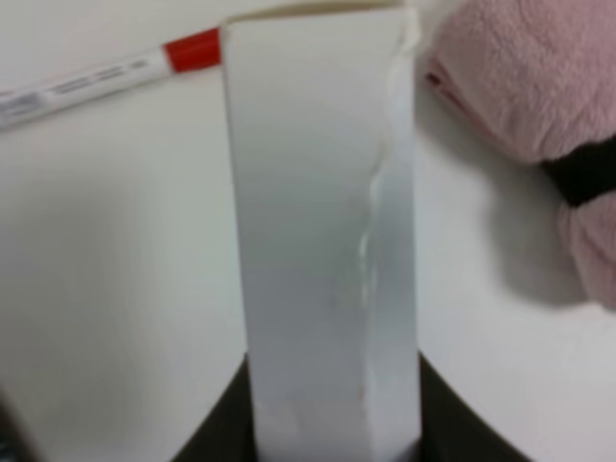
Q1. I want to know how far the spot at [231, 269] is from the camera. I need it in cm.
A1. About 29.4 centimetres

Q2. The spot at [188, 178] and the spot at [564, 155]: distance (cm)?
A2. About 17.4 centimetres

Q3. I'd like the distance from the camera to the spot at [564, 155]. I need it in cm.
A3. About 24.9 centimetres

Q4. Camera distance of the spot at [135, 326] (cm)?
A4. About 29.2 centimetres

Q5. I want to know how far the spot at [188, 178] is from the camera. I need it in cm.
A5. About 29.2 centimetres

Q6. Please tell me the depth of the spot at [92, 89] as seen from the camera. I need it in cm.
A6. About 28.8 centimetres

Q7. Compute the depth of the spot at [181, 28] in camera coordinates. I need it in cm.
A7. About 28.5 centimetres

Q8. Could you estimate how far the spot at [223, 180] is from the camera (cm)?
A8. About 29.3 centimetres

